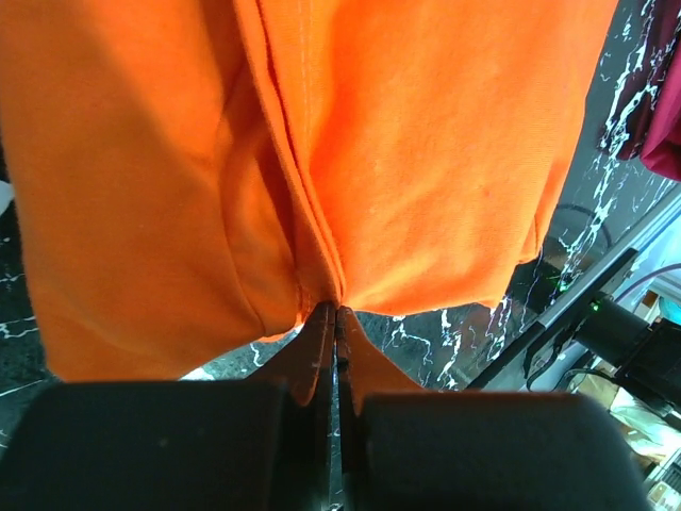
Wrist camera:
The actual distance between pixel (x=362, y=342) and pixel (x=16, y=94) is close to 3 inches.
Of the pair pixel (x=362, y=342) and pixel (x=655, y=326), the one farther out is pixel (x=655, y=326).
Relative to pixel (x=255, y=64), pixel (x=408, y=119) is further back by 1 inch.
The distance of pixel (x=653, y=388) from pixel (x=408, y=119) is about 18 inches.
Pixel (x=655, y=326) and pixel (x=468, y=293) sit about 17 inches from each other.
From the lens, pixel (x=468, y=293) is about 6 inches away.
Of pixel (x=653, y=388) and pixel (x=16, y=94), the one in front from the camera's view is pixel (x=16, y=94).
